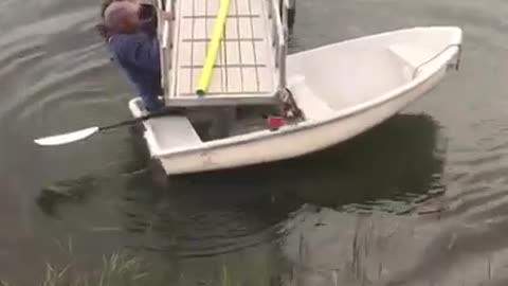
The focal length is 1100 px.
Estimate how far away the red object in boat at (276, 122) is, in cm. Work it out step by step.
Opposite edges: (266, 121), (287, 122)
Real span ≈ 15.6 cm
Span in pixels = √((287 - 266)² + (122 - 121)²) = 21 px
Depth = focal length × real span / span in pixels = 1100 × 15.6 / 21 = 817.1 cm
